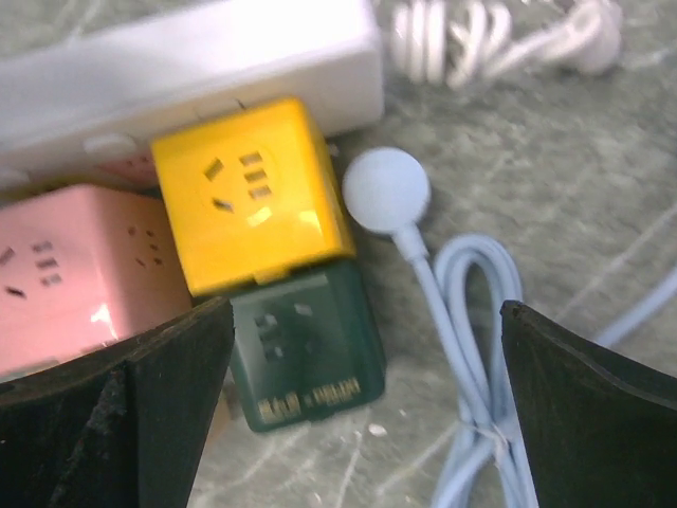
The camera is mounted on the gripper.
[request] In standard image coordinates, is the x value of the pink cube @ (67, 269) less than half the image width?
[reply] Yes.
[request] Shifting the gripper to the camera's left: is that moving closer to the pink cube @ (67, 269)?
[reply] Yes.
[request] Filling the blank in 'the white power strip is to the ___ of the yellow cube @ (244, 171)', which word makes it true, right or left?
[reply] Left.
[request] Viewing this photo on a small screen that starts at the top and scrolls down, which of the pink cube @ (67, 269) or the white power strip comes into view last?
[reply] The pink cube.
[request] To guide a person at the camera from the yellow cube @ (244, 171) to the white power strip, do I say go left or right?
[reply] Left.
